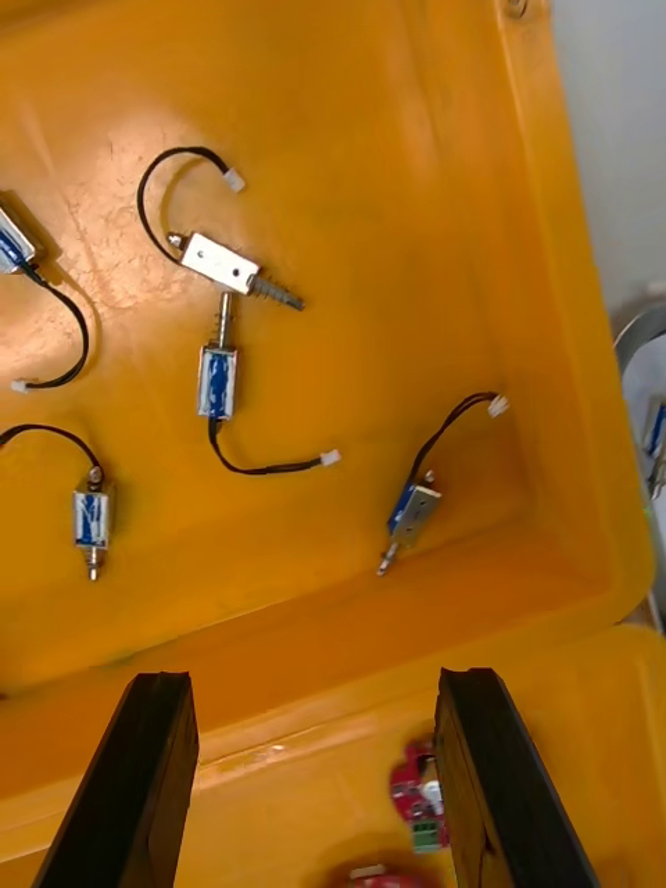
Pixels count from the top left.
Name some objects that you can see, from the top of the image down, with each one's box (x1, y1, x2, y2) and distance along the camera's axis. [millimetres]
1. small metal solenoid: [166, 232, 304, 311], 213 mm
2. small metal solenoid: [197, 291, 237, 420], 229 mm
3. small metal solenoid: [74, 466, 112, 581], 242 mm
4. small metal solenoid: [377, 470, 441, 576], 251 mm
5. orange plastic bin: [0, 626, 666, 888], 322 mm

